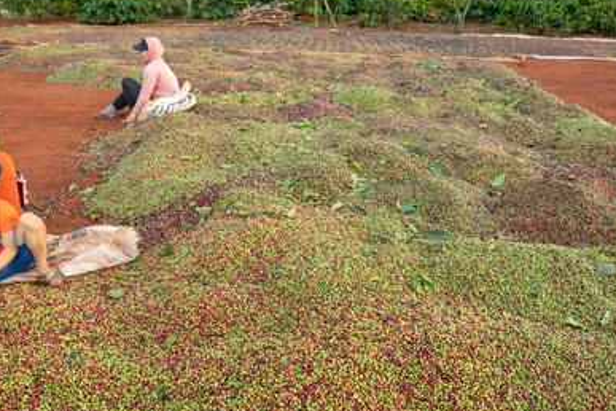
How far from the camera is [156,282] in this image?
10.7 ft

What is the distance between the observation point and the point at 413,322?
9.14 feet

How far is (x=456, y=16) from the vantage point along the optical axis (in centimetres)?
1964

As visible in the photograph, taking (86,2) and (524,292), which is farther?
(86,2)

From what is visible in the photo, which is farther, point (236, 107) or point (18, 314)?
point (236, 107)

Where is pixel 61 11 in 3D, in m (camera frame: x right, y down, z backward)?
(-9.13, -7.15, -20.22)

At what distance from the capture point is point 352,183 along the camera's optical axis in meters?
4.53

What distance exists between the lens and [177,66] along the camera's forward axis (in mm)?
9553

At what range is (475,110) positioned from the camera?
23.4ft

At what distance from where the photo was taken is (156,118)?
6.20 m

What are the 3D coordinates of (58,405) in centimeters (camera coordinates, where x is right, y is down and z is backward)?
(-110, 88, -237)

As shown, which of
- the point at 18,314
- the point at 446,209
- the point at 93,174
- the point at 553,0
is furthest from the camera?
the point at 553,0

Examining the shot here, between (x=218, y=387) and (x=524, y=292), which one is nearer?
(x=218, y=387)

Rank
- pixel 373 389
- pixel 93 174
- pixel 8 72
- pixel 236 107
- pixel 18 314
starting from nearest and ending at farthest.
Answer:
pixel 373 389 < pixel 18 314 < pixel 93 174 < pixel 236 107 < pixel 8 72

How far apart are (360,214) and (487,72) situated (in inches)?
272

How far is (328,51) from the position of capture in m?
12.9

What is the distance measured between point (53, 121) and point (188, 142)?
2.50m

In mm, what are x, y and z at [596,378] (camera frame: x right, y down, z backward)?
(1371, 822, -2550)

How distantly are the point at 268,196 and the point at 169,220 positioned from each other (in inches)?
30.1

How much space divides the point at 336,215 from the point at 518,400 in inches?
74.3

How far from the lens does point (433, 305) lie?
296 cm

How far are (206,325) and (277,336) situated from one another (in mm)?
407

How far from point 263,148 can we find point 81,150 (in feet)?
6.65
